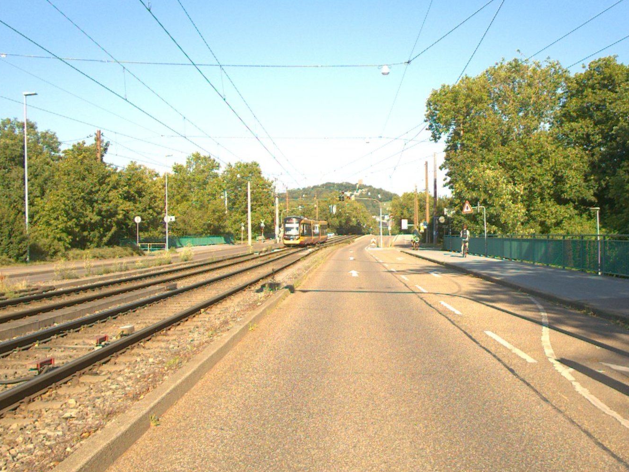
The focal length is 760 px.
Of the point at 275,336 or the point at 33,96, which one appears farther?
the point at 33,96

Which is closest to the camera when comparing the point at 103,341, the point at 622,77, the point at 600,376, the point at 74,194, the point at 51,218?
the point at 600,376

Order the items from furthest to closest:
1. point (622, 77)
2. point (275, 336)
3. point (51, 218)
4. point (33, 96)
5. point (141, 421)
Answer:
1. point (622, 77)
2. point (51, 218)
3. point (33, 96)
4. point (275, 336)
5. point (141, 421)

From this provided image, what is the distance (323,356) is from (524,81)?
2603 inches

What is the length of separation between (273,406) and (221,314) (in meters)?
8.31

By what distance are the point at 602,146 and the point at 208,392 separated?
65.9 meters

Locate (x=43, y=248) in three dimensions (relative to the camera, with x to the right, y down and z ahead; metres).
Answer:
(-15.54, 0.65, 44.99)

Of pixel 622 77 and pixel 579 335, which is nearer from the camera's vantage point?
pixel 579 335

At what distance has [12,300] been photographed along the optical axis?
721 inches

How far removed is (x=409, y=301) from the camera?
1829 centimetres

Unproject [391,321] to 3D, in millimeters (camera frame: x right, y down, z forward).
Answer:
(1392, 1474, 13775)

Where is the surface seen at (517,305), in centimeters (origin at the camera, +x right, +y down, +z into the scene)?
(470, 153, 1738)

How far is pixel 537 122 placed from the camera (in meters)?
70.5

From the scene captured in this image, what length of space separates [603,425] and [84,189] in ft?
161

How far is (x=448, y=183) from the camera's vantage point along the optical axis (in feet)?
227

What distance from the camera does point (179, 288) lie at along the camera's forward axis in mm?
23757

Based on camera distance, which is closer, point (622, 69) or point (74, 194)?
point (74, 194)

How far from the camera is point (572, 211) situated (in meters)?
65.8

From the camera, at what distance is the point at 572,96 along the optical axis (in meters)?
70.3

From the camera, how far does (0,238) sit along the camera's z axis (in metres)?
39.6

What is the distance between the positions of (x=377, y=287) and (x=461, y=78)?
59.6 m

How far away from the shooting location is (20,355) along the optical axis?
10522 millimetres

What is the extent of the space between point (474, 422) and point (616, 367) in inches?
135
